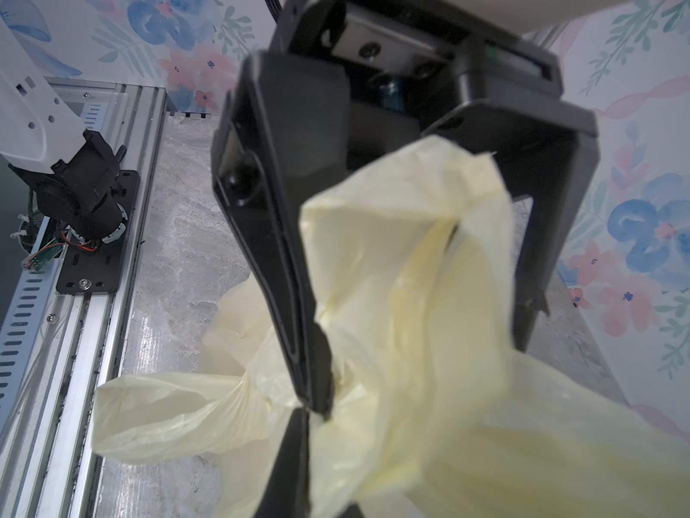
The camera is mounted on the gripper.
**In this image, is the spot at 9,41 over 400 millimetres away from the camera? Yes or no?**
No

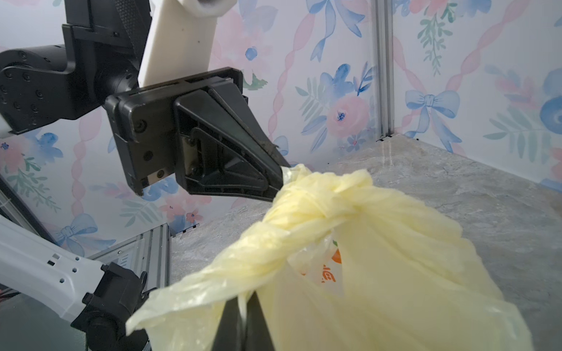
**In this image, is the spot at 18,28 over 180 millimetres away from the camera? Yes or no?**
Yes

